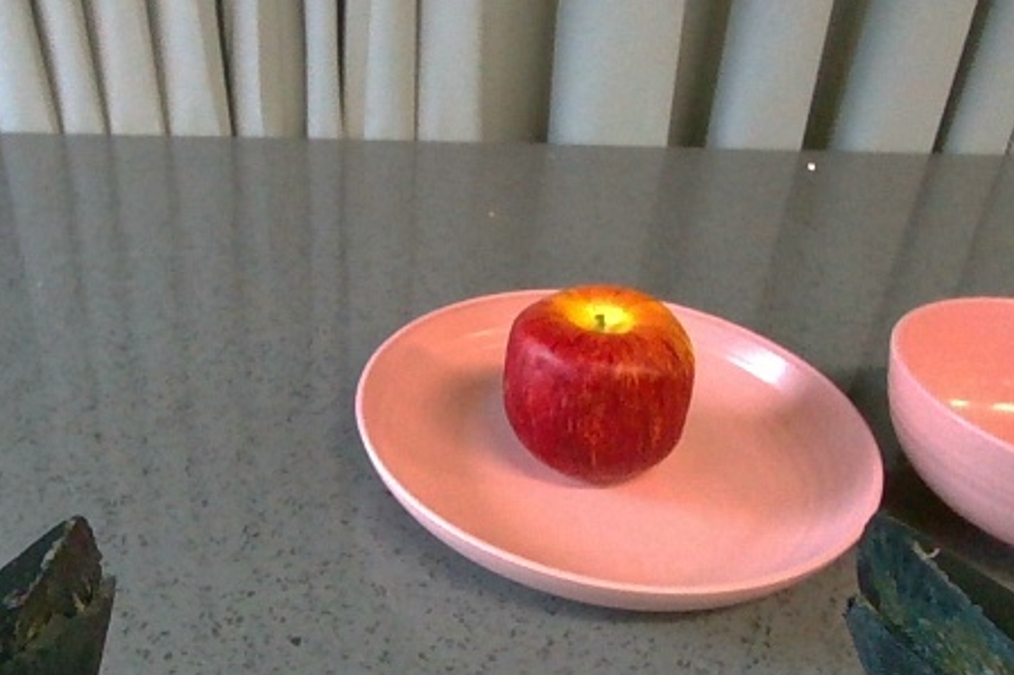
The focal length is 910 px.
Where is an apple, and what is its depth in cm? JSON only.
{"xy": [596, 359], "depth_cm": 30.5}
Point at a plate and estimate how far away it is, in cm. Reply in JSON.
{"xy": [768, 490], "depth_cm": 33.6}
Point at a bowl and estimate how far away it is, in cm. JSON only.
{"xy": [994, 381], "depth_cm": 37.4}
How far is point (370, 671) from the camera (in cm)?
26.7
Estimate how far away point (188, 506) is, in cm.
33.3
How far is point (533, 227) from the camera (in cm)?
57.7
